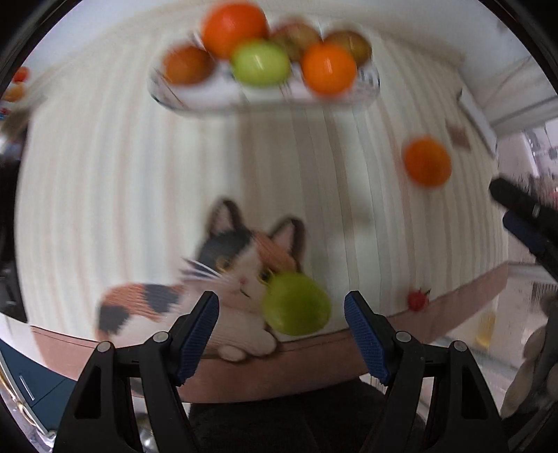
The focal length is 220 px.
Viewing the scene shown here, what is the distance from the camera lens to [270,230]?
0.21 meters

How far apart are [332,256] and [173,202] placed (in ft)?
0.56

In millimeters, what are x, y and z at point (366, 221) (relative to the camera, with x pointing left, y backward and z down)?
(-94, -219, -17)

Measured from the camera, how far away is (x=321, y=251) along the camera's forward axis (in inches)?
8.33

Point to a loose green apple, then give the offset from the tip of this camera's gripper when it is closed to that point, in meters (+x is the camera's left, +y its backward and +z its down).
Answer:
(295, 304), offset (-0.013, -0.034, 0.019)

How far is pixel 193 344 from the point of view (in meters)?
0.07

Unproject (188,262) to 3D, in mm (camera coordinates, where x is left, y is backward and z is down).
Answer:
(90, -195, 26)

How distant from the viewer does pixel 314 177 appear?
0.21 metres

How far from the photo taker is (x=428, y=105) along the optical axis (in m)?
0.24

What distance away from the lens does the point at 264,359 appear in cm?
20.1

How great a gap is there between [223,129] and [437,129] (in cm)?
32.2

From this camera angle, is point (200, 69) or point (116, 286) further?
point (116, 286)

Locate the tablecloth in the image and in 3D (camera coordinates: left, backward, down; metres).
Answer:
(105, 195), at (0.203, -0.183, -0.048)

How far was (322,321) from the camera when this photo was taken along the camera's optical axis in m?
0.17

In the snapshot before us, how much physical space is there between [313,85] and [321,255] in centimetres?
17.1

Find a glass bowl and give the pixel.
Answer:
[195, 99]

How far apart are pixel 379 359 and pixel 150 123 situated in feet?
0.95

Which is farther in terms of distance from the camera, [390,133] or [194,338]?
[390,133]

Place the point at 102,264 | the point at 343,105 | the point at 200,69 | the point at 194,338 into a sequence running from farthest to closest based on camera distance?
1. the point at 343,105
2. the point at 102,264
3. the point at 200,69
4. the point at 194,338

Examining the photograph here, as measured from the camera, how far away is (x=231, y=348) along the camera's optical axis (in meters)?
0.20
